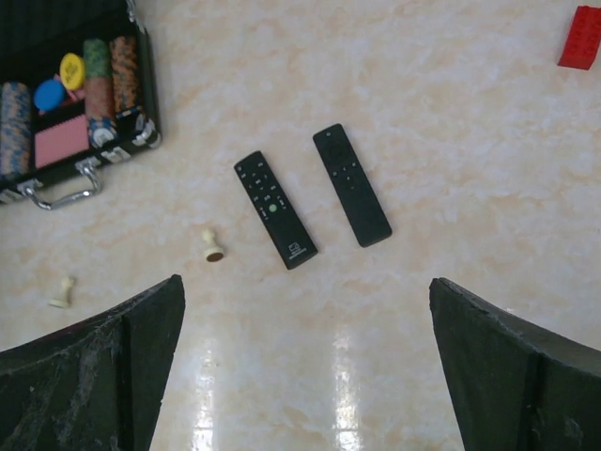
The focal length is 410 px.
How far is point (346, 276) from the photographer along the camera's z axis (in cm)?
43.9

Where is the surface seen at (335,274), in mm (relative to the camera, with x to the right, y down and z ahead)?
(39, 54, 443)

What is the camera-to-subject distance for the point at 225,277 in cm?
48.0

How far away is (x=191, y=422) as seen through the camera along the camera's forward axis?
44.4 centimetres

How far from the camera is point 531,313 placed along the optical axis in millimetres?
377

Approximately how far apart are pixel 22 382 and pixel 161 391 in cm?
6.7

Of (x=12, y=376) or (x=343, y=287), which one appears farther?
(x=343, y=287)

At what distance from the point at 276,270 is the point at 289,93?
0.23 m

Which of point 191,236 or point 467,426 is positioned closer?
point 467,426

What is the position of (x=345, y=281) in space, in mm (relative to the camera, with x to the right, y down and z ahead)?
(48, 60, 438)

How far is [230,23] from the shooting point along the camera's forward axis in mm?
593

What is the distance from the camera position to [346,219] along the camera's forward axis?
45.8cm

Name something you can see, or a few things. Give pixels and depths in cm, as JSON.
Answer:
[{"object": "small red toy brick", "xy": [583, 38], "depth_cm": 41.8}]

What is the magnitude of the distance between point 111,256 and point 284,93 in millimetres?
309

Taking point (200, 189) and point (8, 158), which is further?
point (8, 158)

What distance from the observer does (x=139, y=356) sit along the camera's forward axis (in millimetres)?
111

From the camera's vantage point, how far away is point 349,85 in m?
0.51

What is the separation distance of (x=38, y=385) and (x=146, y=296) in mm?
49
